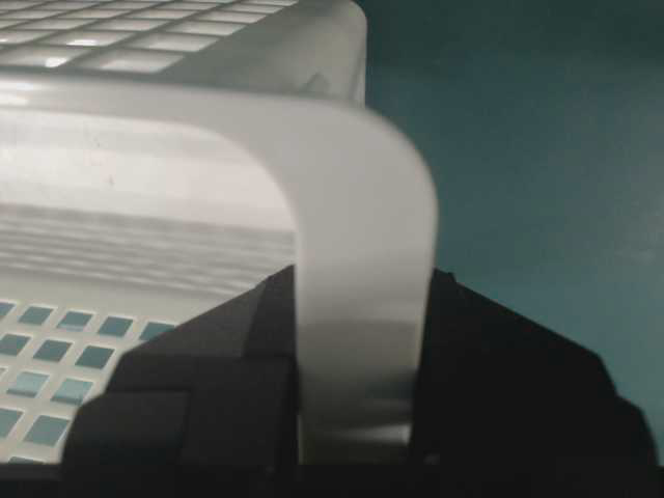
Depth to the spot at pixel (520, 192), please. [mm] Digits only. 208
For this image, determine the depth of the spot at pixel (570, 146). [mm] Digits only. 198
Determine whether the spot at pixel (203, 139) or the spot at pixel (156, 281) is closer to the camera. spot at pixel (203, 139)
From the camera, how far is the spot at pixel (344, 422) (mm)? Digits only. 104
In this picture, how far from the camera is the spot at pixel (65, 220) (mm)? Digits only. 239
